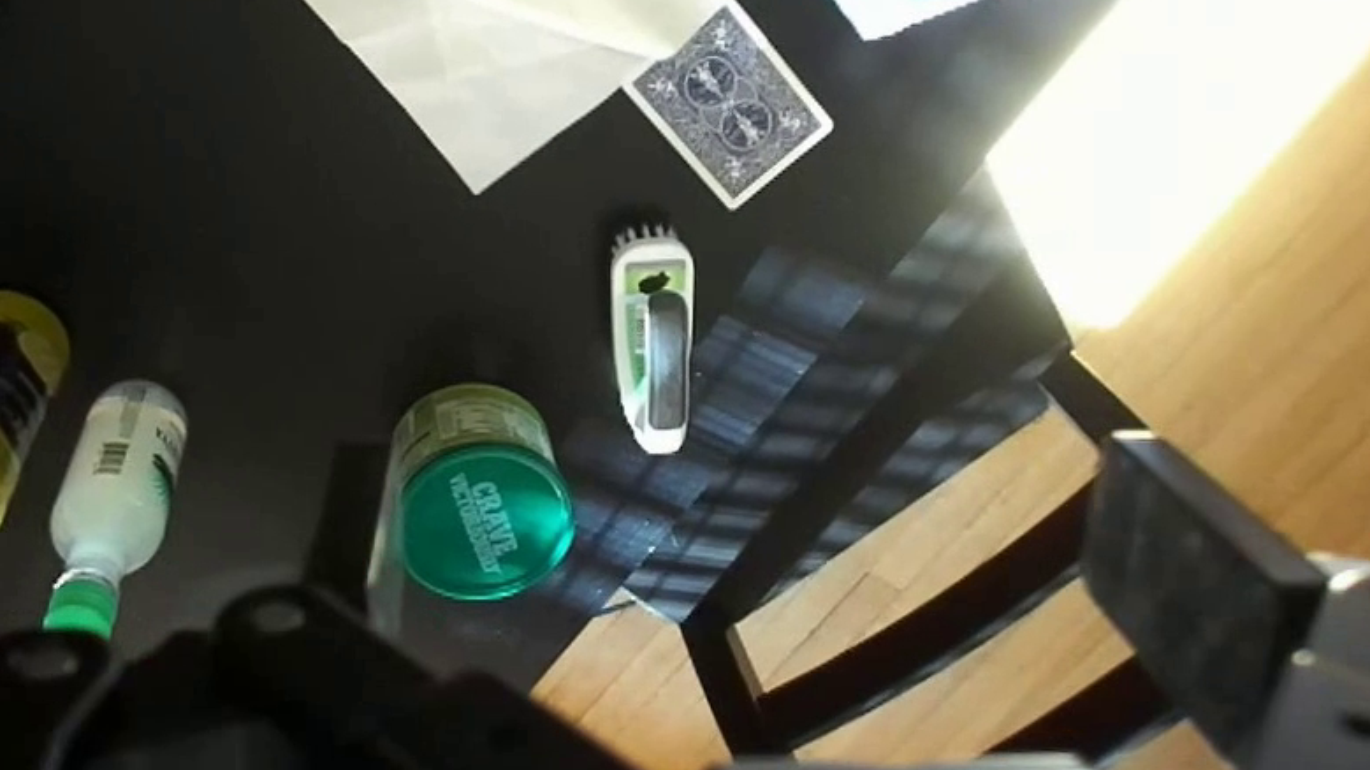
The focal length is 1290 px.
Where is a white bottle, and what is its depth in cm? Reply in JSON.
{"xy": [116, 500], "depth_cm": 54.9}
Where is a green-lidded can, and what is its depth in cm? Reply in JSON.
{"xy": [482, 503], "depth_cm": 60.7}
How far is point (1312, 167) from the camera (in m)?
1.565
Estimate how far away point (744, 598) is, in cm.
113.4
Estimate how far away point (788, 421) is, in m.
1.052
